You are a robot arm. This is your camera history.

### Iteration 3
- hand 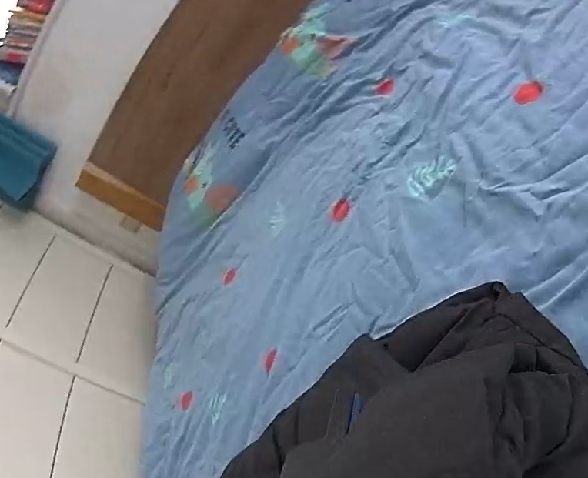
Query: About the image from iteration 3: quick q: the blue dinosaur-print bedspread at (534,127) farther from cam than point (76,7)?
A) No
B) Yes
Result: A)
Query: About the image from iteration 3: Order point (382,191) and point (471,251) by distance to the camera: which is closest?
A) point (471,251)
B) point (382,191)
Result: A)

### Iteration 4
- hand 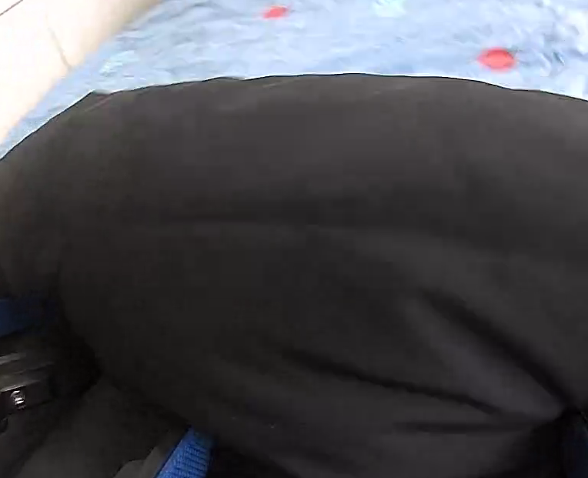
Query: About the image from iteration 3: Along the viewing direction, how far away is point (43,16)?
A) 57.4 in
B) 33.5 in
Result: A)
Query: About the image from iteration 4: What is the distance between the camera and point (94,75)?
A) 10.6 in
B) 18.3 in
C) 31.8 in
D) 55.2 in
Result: C)
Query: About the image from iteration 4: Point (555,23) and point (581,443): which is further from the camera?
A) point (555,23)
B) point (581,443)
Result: A)
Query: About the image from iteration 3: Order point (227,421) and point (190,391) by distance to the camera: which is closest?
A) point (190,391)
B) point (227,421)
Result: B)
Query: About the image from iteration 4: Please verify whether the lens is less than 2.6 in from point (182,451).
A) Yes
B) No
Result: B)
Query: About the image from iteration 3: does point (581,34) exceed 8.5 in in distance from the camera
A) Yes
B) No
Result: A)
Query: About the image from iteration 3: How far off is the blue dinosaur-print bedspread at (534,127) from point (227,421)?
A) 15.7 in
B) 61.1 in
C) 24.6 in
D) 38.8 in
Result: C)
